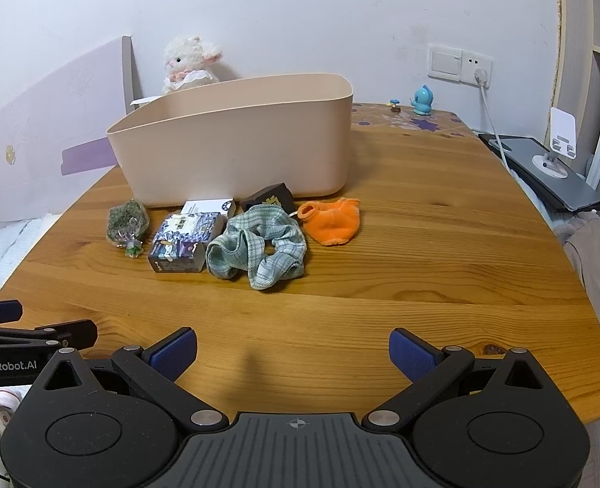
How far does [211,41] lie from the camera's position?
2.047 feet

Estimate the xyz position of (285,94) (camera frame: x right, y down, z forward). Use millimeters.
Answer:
(-22, -234, 430)

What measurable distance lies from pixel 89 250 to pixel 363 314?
326 mm

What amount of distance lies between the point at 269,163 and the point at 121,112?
2.185ft

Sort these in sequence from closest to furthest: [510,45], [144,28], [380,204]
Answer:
[380,204], [510,45], [144,28]

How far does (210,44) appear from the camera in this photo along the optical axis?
57.2 cm

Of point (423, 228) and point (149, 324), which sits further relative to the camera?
point (423, 228)

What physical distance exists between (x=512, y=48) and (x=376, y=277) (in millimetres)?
755

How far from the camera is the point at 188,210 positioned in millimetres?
322

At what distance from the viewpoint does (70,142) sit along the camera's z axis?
739 mm

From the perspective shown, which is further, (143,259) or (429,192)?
(429,192)

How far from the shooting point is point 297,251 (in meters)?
0.251

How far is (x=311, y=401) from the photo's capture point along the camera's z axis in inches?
6.68

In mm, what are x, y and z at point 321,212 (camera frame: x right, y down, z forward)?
(20, -30, 281)

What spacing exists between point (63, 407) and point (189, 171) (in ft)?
0.970

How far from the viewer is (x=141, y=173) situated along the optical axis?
0.313 m

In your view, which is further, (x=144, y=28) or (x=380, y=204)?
(x=144, y=28)

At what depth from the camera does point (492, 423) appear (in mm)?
46

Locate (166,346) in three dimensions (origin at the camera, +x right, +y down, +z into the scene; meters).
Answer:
(-0.050, 0.038, 0.100)

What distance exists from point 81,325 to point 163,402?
0.140 metres

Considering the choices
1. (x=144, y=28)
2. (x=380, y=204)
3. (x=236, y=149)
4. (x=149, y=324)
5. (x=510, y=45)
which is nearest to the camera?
(x=149, y=324)

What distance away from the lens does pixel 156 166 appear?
305 millimetres

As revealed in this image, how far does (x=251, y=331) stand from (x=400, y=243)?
0.525 feet
